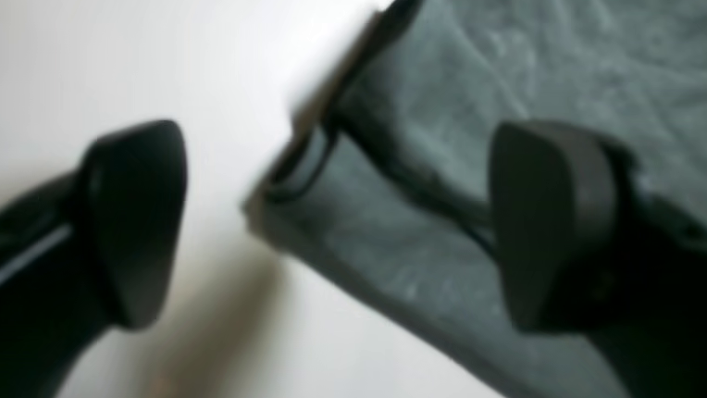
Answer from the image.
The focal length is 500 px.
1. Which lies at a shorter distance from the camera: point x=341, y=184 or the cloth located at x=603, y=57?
point x=341, y=184
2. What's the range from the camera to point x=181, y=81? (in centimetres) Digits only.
14.2
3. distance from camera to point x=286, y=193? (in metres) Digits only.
0.148
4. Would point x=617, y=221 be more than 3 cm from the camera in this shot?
Yes
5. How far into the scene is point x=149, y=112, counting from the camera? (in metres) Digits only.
0.138
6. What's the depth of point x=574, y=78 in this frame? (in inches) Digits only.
8.5
